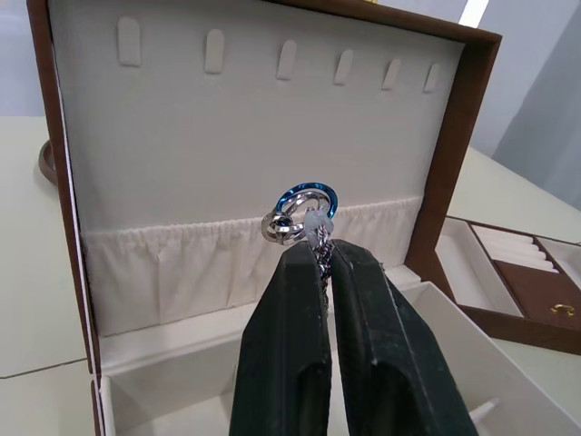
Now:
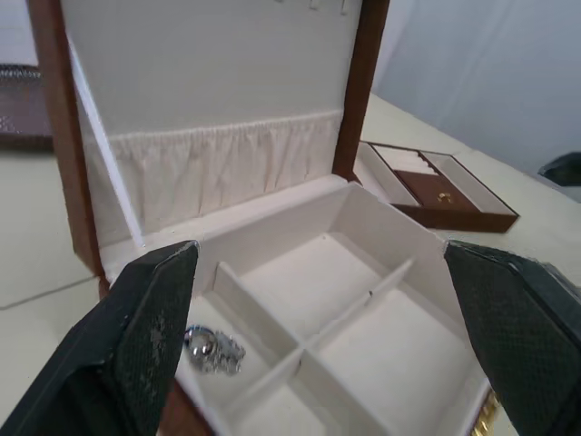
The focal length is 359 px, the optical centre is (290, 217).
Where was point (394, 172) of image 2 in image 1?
[494, 263]
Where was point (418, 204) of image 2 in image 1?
[520, 315]
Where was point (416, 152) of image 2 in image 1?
[530, 237]
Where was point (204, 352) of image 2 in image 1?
out of view
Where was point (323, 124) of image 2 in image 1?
[394, 213]
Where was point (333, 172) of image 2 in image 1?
[406, 263]
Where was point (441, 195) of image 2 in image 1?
[557, 306]
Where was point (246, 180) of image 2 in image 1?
hidden
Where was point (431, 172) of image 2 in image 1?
[549, 267]
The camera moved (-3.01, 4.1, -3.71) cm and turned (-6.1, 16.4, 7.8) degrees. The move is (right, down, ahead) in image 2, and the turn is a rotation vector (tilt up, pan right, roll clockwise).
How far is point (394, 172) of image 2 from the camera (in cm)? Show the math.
Same point in image 1: (494, 263)
Lens distortion: small
With the camera's turn undone = (494, 263) rotated by (6.1, -16.4, -7.8) degrees = (375, 203)
Disparity in y = 203 − 172 = 31 px
Pixels from centre = 203 − 217 = -14 px
Depth = (focal length × move down − pixels from centre × move ahead) ÷ disparity = (359 × 4.1 − (-14) × (-3.71)) ÷ 31 = (1471.9 − 51.94) ÷ 31 = 1419.96 ÷ 31 = 45.8 cm
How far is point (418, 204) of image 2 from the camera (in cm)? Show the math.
Same point in image 1: (520, 315)
Lens distortion: small
With the camera's turn undone = (520, 315) rotated by (6.1, -16.4, -7.8) degrees = (399, 244)
Disparity in y = 244 − 204 = 40 px
Pixels from centre = 244 − 217 = 27 px
Depth = (focal length × move down − pixels from centre × move ahead) ÷ disparity = (359 × 4.1 − 27 × (-3.71)) ÷ 40 = (1471.9 − (-100.17)) ÷ 40 = 1572.07 ÷ 40 = 39.3 cm
